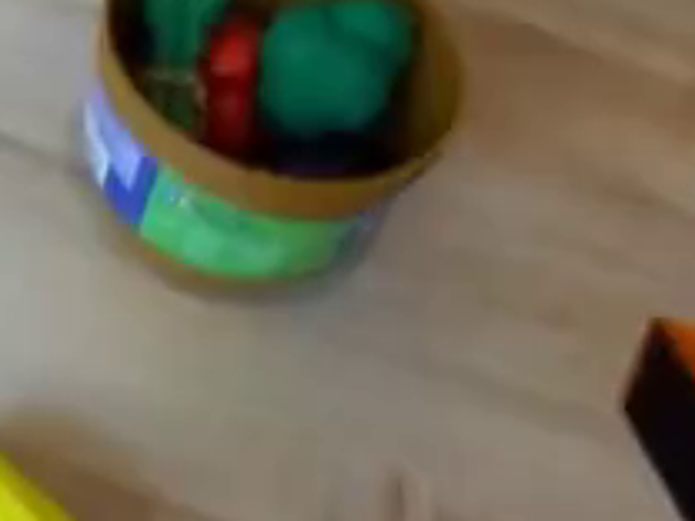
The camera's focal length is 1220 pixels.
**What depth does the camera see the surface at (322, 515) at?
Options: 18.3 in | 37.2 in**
18.3 in

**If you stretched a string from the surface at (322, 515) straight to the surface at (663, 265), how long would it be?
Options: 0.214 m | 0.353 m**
0.214 m

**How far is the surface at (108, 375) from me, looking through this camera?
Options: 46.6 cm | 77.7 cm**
46.6 cm

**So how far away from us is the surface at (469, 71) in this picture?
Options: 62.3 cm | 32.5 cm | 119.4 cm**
62.3 cm

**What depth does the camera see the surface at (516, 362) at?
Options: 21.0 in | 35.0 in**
21.0 in

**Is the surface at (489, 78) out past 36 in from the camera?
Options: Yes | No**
No

